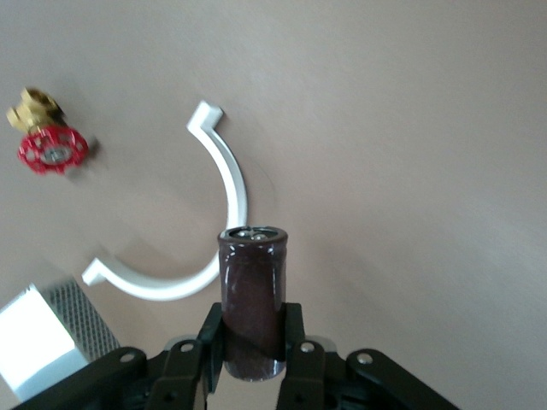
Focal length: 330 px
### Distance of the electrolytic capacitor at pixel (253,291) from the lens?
131mm

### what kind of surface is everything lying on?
a plain, smooth greyish-beige surface

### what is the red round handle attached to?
it's attached to a brass-coloured valve fitting.

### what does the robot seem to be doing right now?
it seems to be gripping a dark cylinder to pick it up or put it down.

